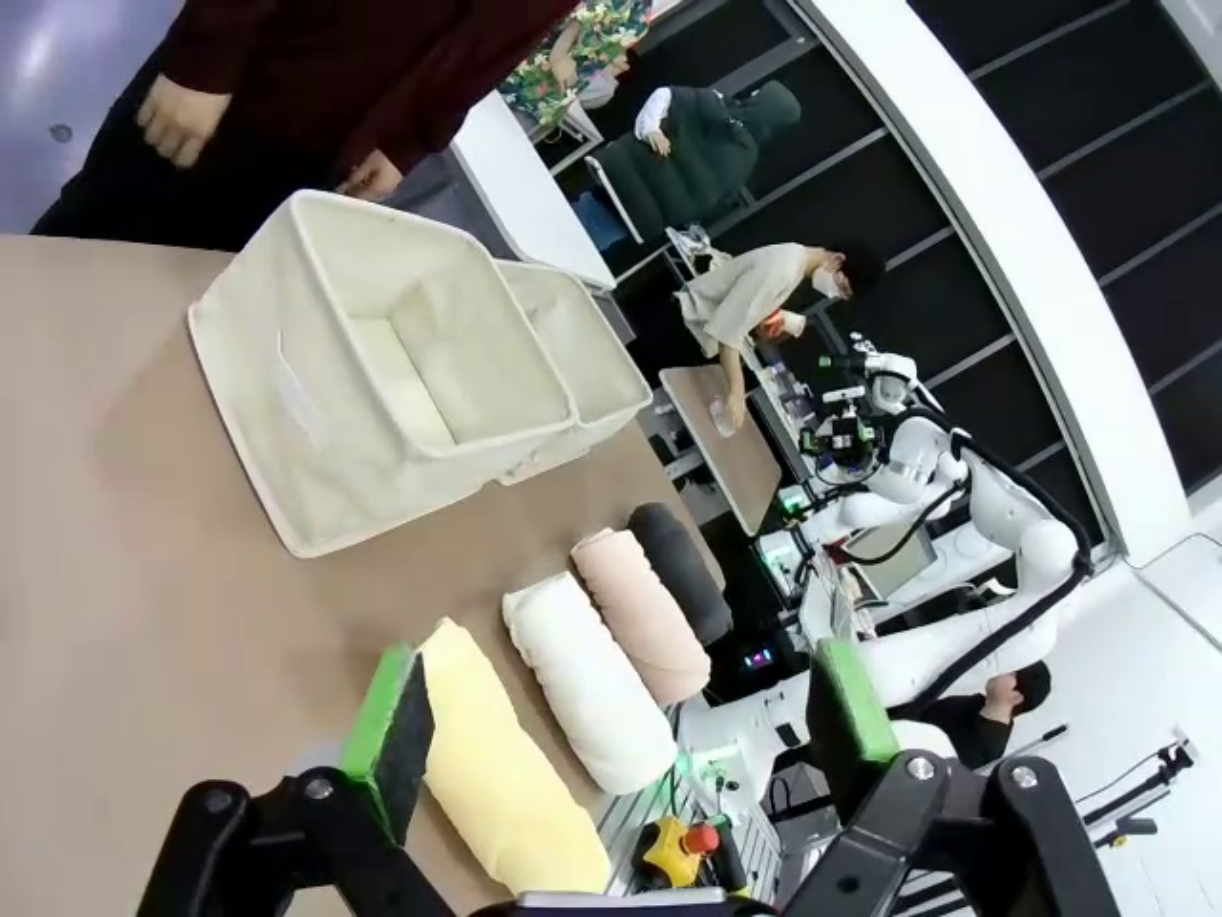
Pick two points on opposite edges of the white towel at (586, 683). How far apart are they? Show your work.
Real span ~ 7.9 cm
Endpoints: (552, 706), (626, 658)
Apparent span = sqrt((626 - 552)**2 + (706 - 658)**2) = 88 px
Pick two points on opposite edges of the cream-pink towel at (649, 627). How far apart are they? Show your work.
Real span ~ 21.3 cm
Endpoints: (592, 537), (693, 695)
Apparent span = sqrt((693 - 592)**2 + (695 - 537)**2) = 188 px
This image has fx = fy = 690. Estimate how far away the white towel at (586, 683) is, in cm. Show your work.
Distance = focal length * real span / apparent span = 690 * 7.9 / 88 = 61.9 cm
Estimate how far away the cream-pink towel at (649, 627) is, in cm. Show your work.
Distance = focal length * real span / apparent span = 690 * 21.3 / 188 = 78.2 cm
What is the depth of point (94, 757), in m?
0.253
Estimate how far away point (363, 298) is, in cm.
62.0
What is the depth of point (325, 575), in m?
0.461
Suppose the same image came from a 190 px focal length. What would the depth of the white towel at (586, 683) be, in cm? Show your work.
Distance = focal length * real span / apparent span = 190 * 7.9 / 88 = 17.1 cm
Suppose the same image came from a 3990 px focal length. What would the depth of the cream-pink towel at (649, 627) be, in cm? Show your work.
Distance = focal length * real span / apparent span = 3990 * 21.3 / 188 = 452.1 cm
